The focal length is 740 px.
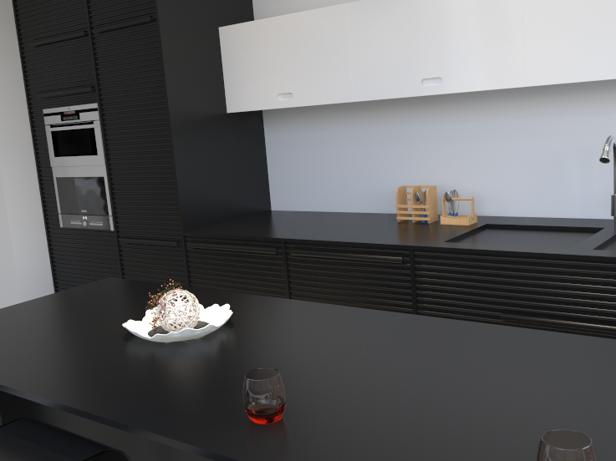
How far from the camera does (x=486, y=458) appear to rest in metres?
1.39

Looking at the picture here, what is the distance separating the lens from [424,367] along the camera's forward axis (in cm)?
188

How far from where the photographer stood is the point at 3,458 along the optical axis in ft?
5.86

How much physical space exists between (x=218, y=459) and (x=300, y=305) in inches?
42.9

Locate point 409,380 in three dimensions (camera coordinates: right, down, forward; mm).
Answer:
(244, 363, 1801)

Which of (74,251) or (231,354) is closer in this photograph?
(231,354)

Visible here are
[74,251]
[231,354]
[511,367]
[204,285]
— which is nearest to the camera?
[511,367]

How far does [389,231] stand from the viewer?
12.5ft

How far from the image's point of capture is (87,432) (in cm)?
235

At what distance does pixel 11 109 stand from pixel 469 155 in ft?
9.97

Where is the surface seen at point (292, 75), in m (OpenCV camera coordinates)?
(-0.09, -0.88, 4.22)

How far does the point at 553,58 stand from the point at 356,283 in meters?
1.36

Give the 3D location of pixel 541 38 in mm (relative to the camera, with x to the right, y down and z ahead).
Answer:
(1037, -854, 3365)

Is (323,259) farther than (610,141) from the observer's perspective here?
Yes

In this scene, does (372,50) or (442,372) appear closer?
(442,372)

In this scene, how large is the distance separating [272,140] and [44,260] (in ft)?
6.07

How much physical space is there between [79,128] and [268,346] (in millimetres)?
3043

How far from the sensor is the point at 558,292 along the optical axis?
9.98 feet

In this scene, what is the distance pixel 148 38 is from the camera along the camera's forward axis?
4.21 m

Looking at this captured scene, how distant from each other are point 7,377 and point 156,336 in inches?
17.1

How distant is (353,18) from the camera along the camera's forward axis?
3917 millimetres

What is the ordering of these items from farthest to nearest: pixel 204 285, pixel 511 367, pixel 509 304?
pixel 204 285 > pixel 509 304 > pixel 511 367

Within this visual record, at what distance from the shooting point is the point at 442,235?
3574 mm
